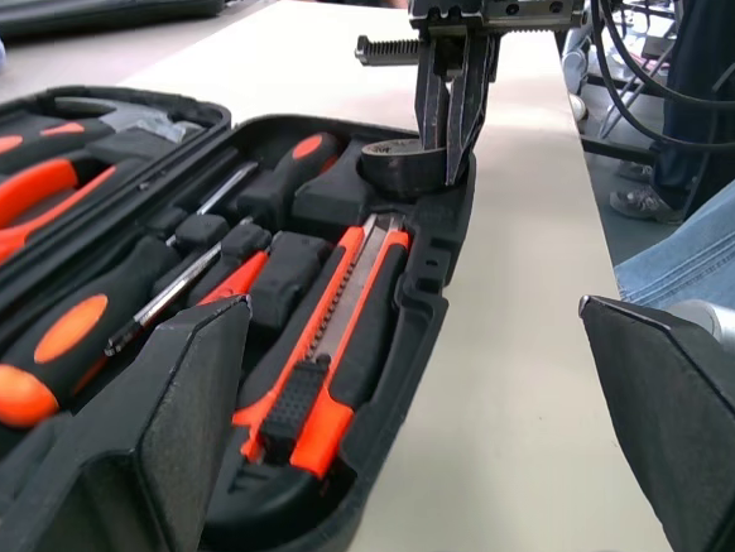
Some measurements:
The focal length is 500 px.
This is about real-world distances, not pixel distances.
(1) Let me check the distance from pixel (441, 36) to pixel (369, 417). No need to be exact. Tell me briefly.
Solution: The 3D distance between pixel (441, 36) and pixel (369, 417) comes to 19cm.
(2) Let me check the distance from pixel (510, 276) to pixel (370, 236). No need to be exact. Tell me briefly.
Solution: The 3D distance between pixel (510, 276) and pixel (370, 236) comes to 7cm.
(3) Let me check the distance from pixel (592, 287) to pixel (422, 60). No need to be exact. Tell me briefly.
Solution: The 3D distance between pixel (592, 287) and pixel (422, 60) comes to 14cm.
(4) How far into the scene is pixel (592, 287), counting from the camera? No need to be exact. Tell me briefly.
Solution: Pixel (592, 287) has a depth from the camera of 22cm.
